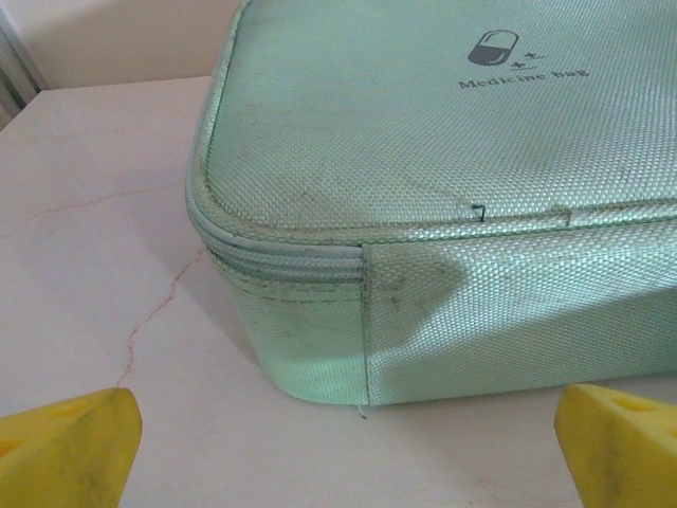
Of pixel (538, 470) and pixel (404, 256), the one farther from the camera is pixel (538, 470).
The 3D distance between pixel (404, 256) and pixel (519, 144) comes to 56 mm.
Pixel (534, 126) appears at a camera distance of 135 mm.
